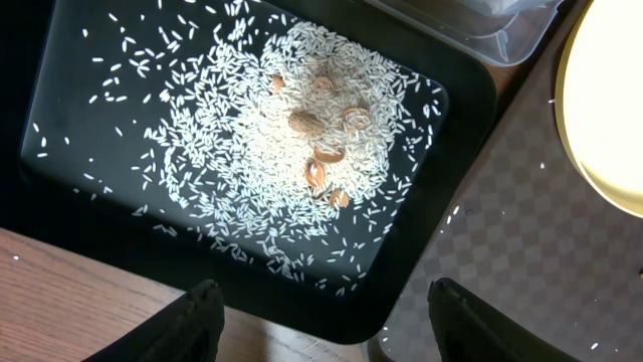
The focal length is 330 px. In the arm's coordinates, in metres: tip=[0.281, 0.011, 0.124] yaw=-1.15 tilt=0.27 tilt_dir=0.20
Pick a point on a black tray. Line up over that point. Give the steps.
Black tray: at (43, 214)
Spot straight below the gripper: (311, 194)
Offset right in the image ≈ -0.164 m
Offset up in the image ≈ -0.009 m
Image right, in the arm's axes = (cos(yaw), sin(yaw)) = (cos(-1.15), sin(-1.15)) = (0.408, -0.913)
Image up, in the arm's axes = (-sin(yaw), cos(yaw)) = (0.913, 0.408)
Move = offset right × image right + offset up × image up = -0.164 × (0.408, -0.913) + (-0.009) × (0.913, 0.408) = (-0.075, 0.146) m
Goal = tip + move = (0.281, 0.011) + (-0.075, 0.146) = (0.206, 0.157) m
Length of the move = √((-0.075)² + 0.146²) = 0.164 m
Lined up to begin with (within 0.02 m)? 0.164 ≥ 0.02, so no
